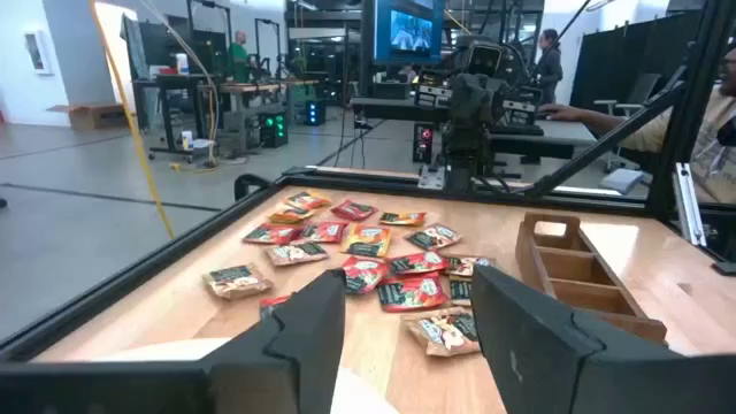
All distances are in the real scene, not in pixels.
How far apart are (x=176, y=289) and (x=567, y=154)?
3.528ft

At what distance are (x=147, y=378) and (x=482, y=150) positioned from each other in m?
0.74

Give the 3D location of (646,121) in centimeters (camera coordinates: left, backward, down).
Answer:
(-47.6, -63.5, -15.4)

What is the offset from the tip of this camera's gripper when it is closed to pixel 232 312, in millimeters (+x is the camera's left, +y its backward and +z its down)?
(153, -276, 86)

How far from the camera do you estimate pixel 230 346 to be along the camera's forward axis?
0.06 metres

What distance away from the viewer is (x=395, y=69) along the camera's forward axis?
4.466 feet

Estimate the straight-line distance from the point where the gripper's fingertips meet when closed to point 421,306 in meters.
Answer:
0.31

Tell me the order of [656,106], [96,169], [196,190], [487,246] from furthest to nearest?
[96,169], [196,190], [656,106], [487,246]

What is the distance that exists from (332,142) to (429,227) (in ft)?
15.72

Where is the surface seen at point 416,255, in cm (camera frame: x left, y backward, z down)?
(-6.1, -49.7, 6.0)

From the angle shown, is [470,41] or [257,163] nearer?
[470,41]

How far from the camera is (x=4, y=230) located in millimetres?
2448

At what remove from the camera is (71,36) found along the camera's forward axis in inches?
195.40

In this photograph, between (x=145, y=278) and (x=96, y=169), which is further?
(x=96, y=169)

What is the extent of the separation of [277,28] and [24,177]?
10.947ft

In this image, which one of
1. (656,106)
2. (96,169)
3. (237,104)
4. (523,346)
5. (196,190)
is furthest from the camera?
(237,104)

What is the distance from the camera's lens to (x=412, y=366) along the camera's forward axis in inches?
12.72

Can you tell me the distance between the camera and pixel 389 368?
12.57 inches

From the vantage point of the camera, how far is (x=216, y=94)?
4.39m

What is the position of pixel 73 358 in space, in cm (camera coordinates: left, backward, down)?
(25.7, -31.7, 12.7)

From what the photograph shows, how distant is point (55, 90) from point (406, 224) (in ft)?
21.11

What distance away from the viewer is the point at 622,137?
2.135 feet

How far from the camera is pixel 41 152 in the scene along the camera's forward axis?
14.171 feet

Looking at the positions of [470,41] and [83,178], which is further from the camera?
[83,178]

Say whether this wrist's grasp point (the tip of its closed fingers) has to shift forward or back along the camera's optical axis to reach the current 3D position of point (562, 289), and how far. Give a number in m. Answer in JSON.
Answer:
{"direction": "forward", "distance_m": 0.259}

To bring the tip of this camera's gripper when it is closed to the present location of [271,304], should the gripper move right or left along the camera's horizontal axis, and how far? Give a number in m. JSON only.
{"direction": "left", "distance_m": 0.116}

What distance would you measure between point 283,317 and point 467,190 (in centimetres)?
70.7
